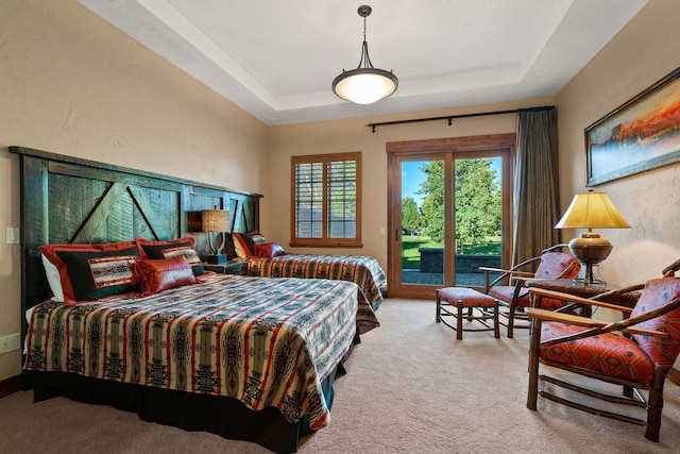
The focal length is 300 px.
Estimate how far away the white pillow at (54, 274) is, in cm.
220.1
